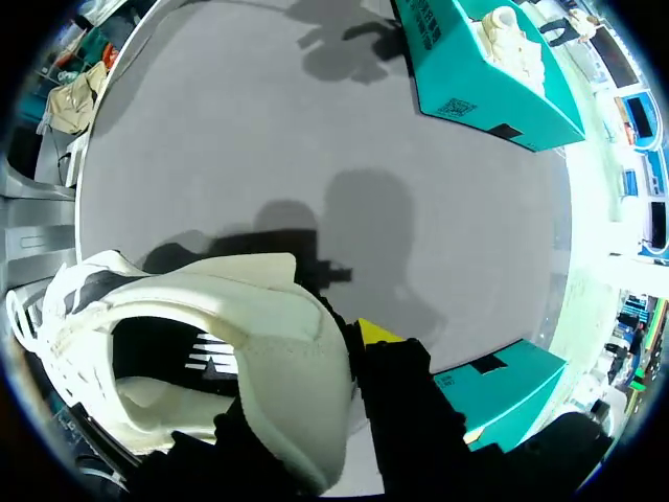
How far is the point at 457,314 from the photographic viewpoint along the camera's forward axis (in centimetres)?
28.7

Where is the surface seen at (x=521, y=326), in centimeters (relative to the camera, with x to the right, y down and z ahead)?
(37.2, 17.6, 31.4)

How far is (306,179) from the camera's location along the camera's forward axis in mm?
247

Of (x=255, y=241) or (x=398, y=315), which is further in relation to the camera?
(x=398, y=315)

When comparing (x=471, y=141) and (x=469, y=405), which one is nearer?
(x=469, y=405)

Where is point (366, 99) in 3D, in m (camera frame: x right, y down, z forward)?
(0.035, -0.184, 0.246)

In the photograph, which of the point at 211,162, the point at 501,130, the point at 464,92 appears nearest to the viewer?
the point at 464,92

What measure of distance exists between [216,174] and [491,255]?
405 mm

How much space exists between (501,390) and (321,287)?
31.5 cm

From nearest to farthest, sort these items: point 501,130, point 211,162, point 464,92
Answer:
1. point 464,92
2. point 211,162
3. point 501,130

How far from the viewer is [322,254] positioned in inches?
10.08

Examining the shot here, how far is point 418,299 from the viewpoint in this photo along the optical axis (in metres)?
0.276

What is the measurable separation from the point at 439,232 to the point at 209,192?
29.7cm

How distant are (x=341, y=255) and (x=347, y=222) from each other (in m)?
0.040

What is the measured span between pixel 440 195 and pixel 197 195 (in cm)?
31.3

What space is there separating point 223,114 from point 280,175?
0.123 meters

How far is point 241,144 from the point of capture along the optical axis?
23.3 cm

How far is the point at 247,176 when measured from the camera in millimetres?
238

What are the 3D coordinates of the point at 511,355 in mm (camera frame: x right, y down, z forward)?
(323, 214, 280)

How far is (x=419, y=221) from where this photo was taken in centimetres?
26.7

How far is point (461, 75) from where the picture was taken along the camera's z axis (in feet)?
0.523

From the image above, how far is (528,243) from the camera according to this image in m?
0.299
